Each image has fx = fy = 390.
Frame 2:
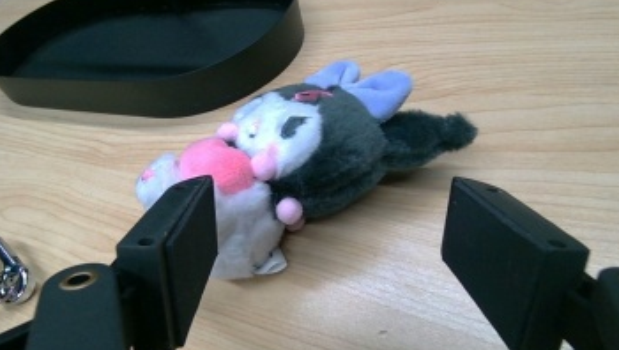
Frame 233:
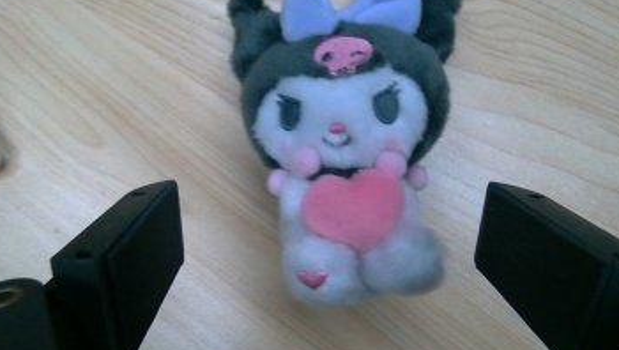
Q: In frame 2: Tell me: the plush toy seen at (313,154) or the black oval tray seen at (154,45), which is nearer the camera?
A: the plush toy
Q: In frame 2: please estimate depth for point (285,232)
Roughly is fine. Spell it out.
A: seven inches
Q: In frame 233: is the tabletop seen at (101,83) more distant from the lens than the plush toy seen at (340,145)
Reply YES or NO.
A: YES
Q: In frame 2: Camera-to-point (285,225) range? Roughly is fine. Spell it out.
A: six inches
